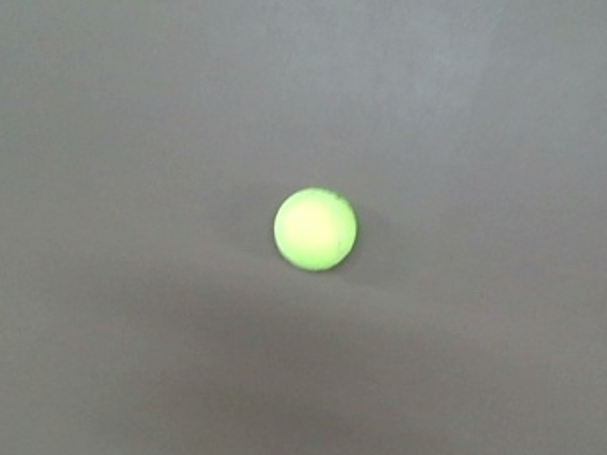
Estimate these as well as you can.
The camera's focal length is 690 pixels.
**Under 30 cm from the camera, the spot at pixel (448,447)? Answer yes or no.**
No.

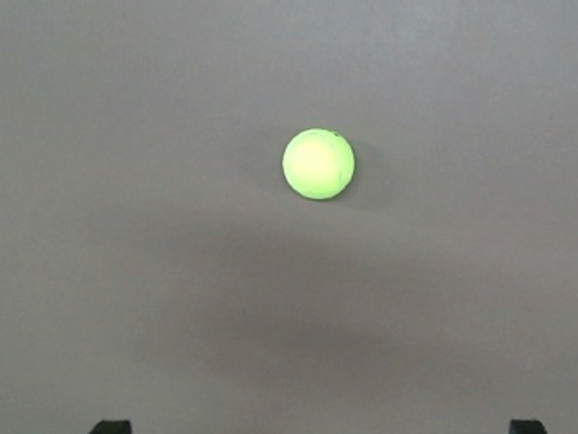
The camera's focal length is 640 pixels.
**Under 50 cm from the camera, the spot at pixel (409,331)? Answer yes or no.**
No.

